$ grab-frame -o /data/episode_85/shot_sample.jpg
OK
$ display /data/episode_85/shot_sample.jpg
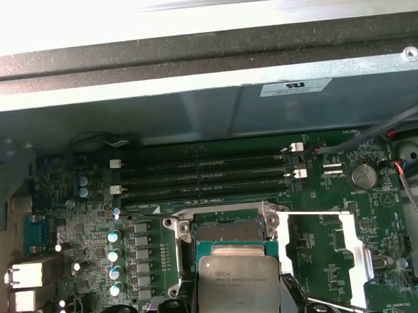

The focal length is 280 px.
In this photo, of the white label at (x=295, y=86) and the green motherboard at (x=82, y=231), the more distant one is the green motherboard.
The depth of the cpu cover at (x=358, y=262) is 17.2 cm.
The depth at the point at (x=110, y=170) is 22.1 cm.
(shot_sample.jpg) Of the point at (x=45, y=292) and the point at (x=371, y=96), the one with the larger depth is the point at (x=45, y=292).
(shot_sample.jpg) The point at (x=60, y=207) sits 23.3 cm from the camera.
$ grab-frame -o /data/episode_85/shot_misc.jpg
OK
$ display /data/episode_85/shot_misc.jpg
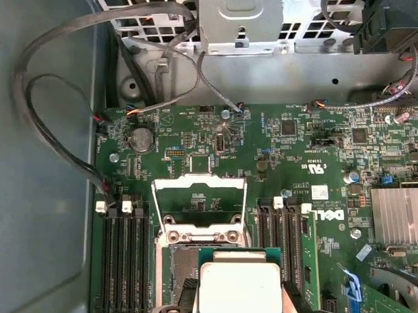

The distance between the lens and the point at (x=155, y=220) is 22.8 cm.
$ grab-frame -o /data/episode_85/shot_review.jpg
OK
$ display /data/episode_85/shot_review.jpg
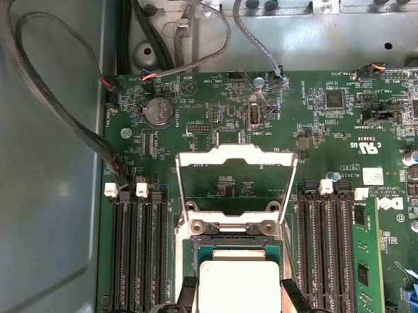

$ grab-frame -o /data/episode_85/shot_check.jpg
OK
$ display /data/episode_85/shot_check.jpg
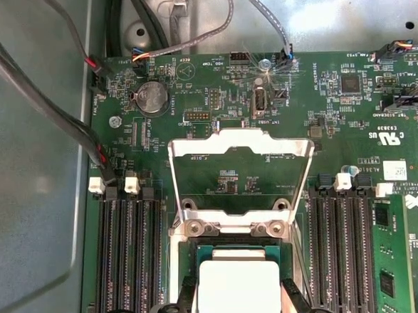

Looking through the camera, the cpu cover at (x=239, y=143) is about 11.7 cm away.
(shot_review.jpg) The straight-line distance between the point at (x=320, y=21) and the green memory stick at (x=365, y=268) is 17.9 cm.
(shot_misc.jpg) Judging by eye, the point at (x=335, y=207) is 22.6 cm from the camera.
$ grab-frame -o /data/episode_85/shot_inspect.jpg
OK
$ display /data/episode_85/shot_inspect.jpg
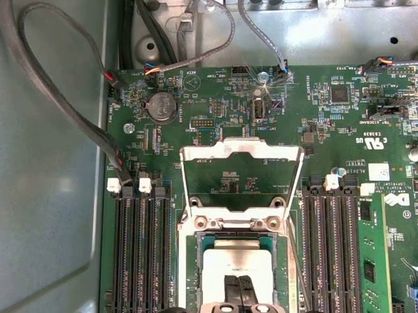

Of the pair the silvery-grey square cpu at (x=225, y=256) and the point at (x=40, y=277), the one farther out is the silvery-grey square cpu at (x=225, y=256).
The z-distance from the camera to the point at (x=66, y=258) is 15.1 cm.
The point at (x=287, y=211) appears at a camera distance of 16.8 cm.
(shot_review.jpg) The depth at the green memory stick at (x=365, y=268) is 16.5 cm.
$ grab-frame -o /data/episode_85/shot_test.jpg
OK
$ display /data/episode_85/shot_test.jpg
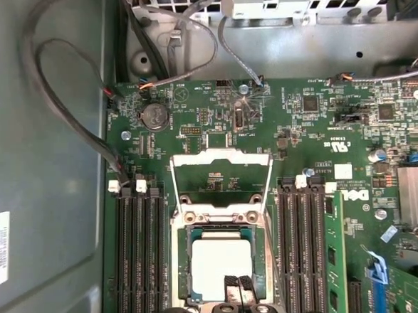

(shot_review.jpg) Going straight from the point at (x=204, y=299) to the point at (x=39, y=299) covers 7.9 cm.
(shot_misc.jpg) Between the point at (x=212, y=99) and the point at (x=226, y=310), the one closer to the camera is the point at (x=226, y=310).
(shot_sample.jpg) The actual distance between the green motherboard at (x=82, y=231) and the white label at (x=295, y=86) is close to 19.8 cm.
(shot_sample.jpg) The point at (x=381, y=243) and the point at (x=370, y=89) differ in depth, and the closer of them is the point at (x=370, y=89).
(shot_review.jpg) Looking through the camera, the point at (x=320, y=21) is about 22.0 cm away.
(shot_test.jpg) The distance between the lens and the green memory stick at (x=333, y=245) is 19.5 cm.
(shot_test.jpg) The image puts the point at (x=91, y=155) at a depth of 20.5 cm.
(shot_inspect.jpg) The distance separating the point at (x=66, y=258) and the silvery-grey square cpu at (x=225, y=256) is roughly 9.1 cm.
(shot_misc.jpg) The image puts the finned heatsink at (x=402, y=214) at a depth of 21.4 cm.
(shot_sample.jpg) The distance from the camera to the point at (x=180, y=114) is 16.2 cm.
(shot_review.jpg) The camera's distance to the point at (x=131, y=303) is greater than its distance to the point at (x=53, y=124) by 3.9 cm.
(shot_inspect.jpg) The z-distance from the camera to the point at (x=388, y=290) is 14.9 cm.
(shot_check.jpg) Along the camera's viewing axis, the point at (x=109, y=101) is 17.9 cm out.
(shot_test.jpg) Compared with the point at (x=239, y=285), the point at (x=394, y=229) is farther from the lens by 7.3 cm.
